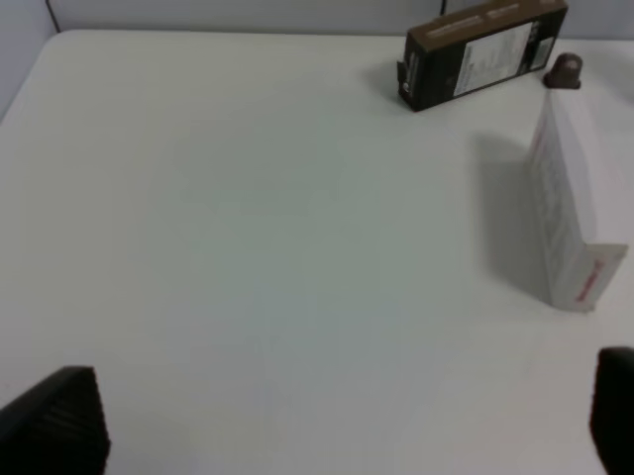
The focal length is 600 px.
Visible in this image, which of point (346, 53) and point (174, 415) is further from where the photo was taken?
point (346, 53)

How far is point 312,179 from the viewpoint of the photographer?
1.635 feet

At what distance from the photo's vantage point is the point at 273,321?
0.412 meters

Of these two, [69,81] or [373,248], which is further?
[69,81]

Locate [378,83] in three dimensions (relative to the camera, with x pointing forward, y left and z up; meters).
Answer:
(0.580, -0.054, 0.152)

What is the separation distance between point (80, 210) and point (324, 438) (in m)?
0.262

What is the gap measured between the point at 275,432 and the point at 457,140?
0.995ft

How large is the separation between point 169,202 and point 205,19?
24.4 cm

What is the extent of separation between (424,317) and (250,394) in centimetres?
13.0

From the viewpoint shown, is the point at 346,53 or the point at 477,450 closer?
the point at 477,450

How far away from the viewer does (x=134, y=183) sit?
1.614 feet

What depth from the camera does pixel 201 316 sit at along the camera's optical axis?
16.29 inches

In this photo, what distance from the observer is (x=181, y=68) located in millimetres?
591

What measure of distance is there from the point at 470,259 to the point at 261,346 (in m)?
0.168

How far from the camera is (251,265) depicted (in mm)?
441

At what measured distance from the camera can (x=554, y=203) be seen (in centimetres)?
43.1

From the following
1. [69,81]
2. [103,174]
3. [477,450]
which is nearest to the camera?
[477,450]

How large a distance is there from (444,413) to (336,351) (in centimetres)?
7.8

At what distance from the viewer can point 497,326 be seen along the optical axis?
41.3cm

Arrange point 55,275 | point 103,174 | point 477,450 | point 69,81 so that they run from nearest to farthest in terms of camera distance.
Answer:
point 477,450 → point 55,275 → point 103,174 → point 69,81

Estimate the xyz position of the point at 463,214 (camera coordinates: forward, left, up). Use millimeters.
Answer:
(477, -112, 22)

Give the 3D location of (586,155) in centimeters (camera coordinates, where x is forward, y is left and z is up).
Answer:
(41.2, -18.0, 5.8)

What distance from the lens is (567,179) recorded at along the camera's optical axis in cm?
40.7
